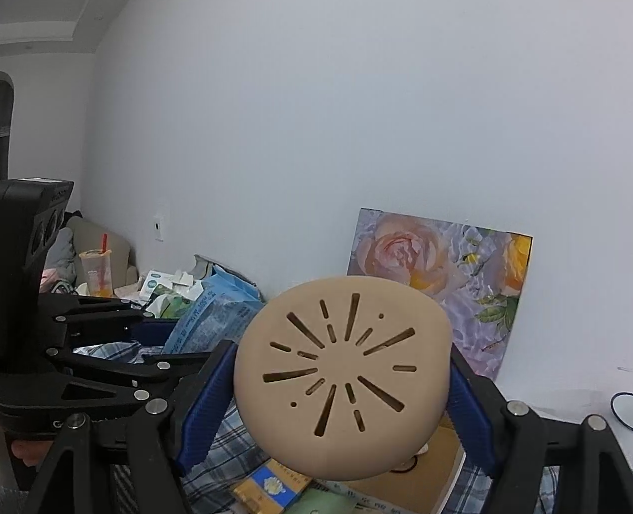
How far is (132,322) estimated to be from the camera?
17.2 centimetres

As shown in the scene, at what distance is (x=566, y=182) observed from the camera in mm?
327

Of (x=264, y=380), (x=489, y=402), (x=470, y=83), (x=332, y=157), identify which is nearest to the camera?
(x=489, y=402)

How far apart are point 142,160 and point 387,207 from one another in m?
1.08

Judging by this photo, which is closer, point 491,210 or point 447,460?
point 447,460

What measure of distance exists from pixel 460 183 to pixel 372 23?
1.171 feet

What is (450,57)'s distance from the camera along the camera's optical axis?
39.3 centimetres

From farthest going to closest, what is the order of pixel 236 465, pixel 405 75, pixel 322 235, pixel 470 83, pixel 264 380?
pixel 322 235 > pixel 405 75 > pixel 470 83 > pixel 236 465 > pixel 264 380

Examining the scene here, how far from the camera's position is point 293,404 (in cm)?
8.9

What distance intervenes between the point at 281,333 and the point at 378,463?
0.182ft

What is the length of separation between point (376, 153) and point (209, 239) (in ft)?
1.81

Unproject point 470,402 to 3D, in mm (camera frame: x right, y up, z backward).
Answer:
(43, -41, -71)

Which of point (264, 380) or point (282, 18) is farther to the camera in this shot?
point (282, 18)

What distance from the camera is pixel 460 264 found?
42.2cm

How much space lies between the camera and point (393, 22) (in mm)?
433

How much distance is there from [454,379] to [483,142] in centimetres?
43.5

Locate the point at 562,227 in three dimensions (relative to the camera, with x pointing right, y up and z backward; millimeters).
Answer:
(359, 46, -343)

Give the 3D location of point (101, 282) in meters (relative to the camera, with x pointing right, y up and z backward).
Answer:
(-0.533, -0.059, -0.620)

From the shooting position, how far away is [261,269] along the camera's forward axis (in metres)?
0.73

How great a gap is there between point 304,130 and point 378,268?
1.047ft

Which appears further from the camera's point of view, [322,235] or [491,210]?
[322,235]

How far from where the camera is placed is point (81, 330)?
14.5cm

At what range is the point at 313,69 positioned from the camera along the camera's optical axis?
554 millimetres
